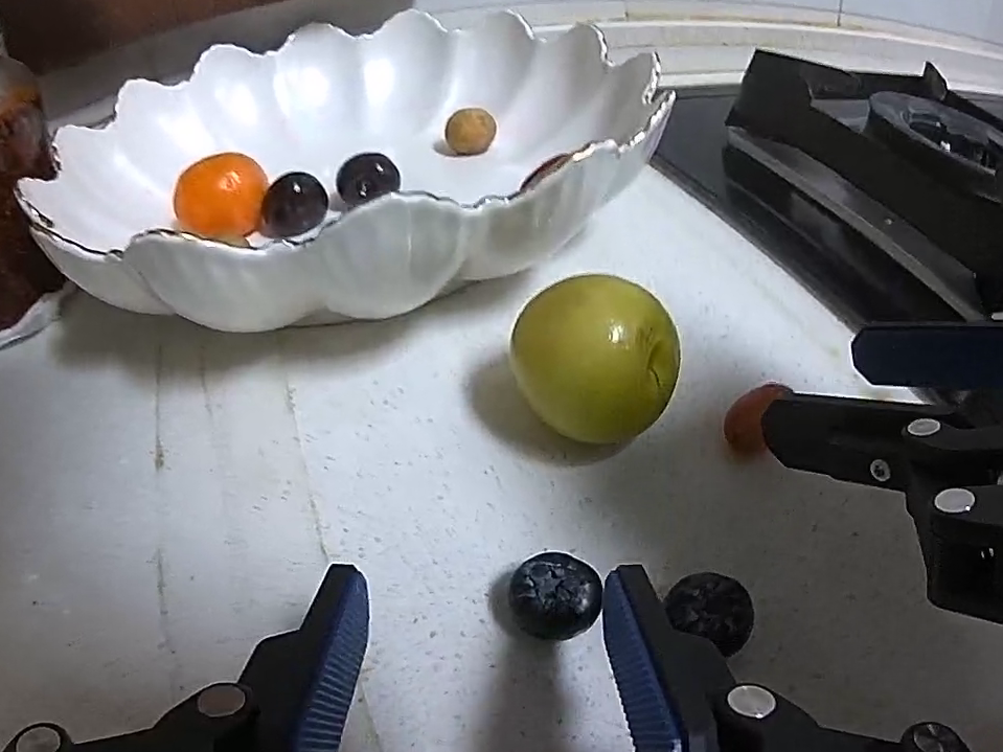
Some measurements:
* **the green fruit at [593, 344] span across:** 46 millimetres
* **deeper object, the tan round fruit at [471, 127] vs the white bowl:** the white bowl
